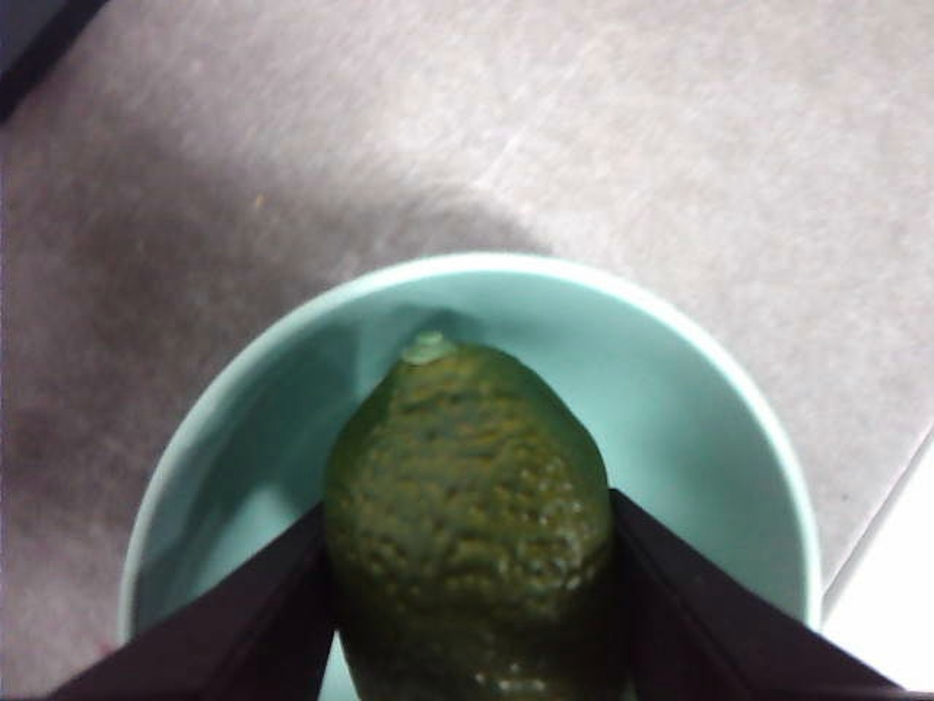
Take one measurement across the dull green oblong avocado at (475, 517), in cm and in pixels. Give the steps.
True span ≈ 4.1 cm
Edge pixels: (326, 527), (609, 510)
Span in the image = √((609 − 326)² + (527 − 510)²) = 284 px
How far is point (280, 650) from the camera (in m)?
0.088
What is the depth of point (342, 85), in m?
0.167
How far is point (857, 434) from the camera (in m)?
0.188
